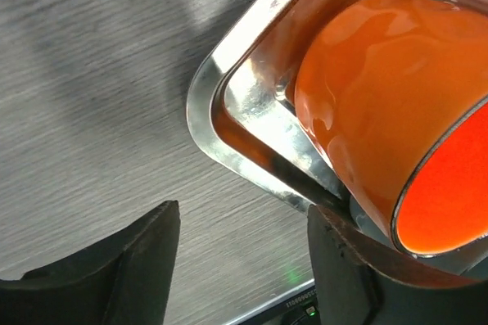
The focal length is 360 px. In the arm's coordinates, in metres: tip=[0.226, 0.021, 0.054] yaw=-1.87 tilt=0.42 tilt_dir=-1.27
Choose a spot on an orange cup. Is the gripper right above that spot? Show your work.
Orange cup: at (444, 95)
Going straight down, the gripper lands at: (215, 157)
Error right in the image ~ 0.050 m
Error up in the image ~ 0.059 m
Image right, in the arm's axes = (cos(yaw), sin(yaw)) = (cos(-1.87), sin(-1.87)) = (-0.295, -0.956)
Image up, in the arm's axes = (-sin(yaw), cos(yaw)) = (0.956, -0.295)
Move = error right * image right + error up * image up = 0.050 * (-0.295, -0.956) + 0.059 * (0.956, -0.295) = (0.042, -0.065) m
Target = tip + move = (0.226, 0.021) + (0.042, -0.065) = (0.268, -0.044) m
Length of the move = sqrt(0.042**2 + (-0.065)**2) = 0.077 m
Lined up (within 0.02 m)? 0.077 >= 0.02, so no
